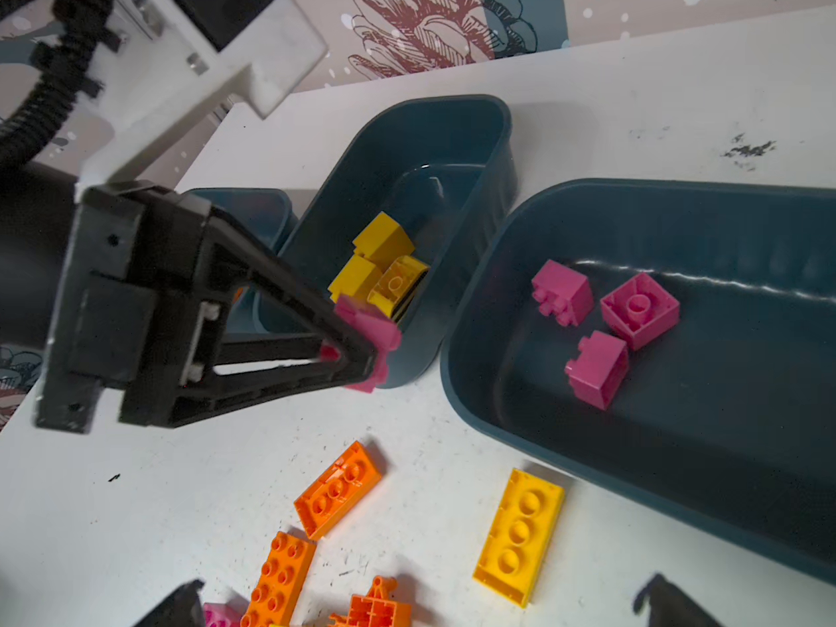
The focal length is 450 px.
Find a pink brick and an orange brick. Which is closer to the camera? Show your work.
Pink brick: at (563, 294), depth ≈ 28.8 cm
Orange brick: at (351, 474), depth ≈ 32.6 cm
Depths: 28.8 < 32.6
Answer: pink brick
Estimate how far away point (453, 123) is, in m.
0.402
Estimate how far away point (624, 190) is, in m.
0.266
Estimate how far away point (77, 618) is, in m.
0.390
